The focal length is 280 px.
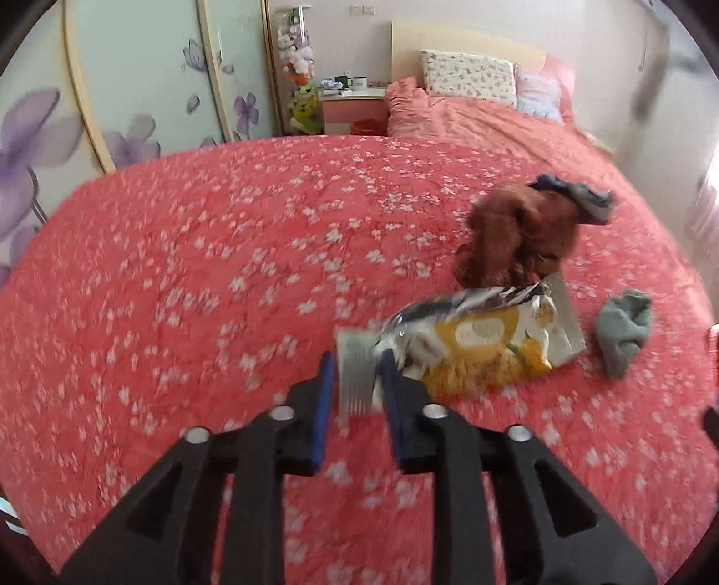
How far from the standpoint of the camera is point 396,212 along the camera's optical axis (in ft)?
0.716

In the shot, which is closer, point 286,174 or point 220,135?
point 286,174

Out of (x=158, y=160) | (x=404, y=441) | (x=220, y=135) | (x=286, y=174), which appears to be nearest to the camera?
(x=404, y=441)

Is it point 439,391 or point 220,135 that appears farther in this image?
point 220,135

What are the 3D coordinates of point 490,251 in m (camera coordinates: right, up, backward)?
(0.070, 0.022, -0.137)

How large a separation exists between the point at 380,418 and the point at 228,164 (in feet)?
1.062

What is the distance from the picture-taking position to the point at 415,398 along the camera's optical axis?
3.37 inches

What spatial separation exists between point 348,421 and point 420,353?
0.047 metres

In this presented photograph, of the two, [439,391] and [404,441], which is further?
[439,391]

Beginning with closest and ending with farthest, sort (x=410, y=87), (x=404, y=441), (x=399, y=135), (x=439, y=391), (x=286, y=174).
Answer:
(x=404, y=441), (x=439, y=391), (x=286, y=174), (x=399, y=135), (x=410, y=87)

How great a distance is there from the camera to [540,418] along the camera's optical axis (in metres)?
0.116

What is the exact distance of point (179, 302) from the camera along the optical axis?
16.4 centimetres

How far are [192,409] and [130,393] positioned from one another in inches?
2.07

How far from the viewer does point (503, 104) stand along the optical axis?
4.347 ft

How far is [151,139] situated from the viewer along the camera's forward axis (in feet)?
2.229

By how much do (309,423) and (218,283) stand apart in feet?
0.450

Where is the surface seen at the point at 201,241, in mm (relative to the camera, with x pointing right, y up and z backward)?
(-130, 42, -200)

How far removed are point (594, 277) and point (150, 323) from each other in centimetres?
34.9

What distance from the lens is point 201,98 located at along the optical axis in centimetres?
89.1

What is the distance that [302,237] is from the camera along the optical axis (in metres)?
0.201

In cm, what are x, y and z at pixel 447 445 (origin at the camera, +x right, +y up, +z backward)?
(2.3, -3.9, -6.2)

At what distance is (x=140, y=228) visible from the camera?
222mm

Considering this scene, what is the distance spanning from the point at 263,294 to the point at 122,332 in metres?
0.117
